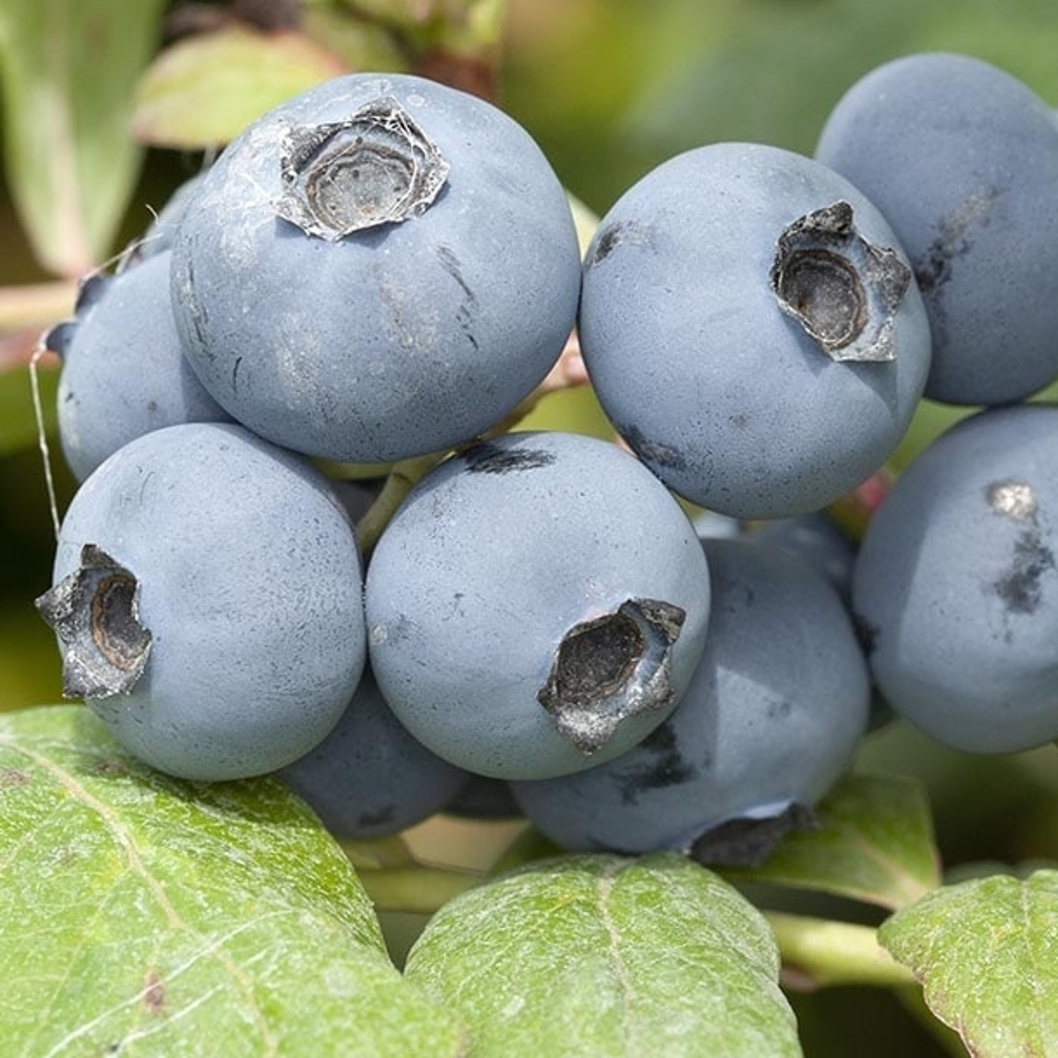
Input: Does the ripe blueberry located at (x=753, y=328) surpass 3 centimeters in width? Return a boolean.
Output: false
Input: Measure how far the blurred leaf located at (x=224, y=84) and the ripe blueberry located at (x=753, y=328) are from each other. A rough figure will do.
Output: ~5 centimeters
